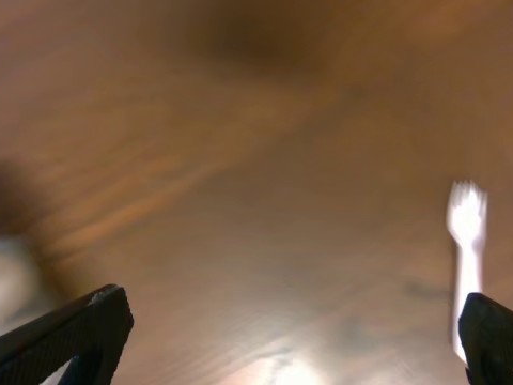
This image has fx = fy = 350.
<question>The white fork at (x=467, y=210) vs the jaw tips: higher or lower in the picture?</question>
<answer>In the picture, the white fork at (x=467, y=210) appears higher than the jaw tips.</answer>
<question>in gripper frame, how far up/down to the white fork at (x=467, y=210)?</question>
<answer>The up/down offset of the white fork at (x=467, y=210) from the tool axis, in the gripper frame, is 3.0 in down.</answer>
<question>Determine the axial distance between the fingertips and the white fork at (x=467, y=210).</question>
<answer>In the gripper's forward direction, the gap from the tips to the white fork at (x=467, y=210) measures 8.2 in.</answer>
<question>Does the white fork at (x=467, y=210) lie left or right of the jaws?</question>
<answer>Aligning the TCP with the white fork at (x=467, y=210) requires a shift to the right.</answer>
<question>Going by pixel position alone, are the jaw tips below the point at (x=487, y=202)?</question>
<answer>Yes.</answer>
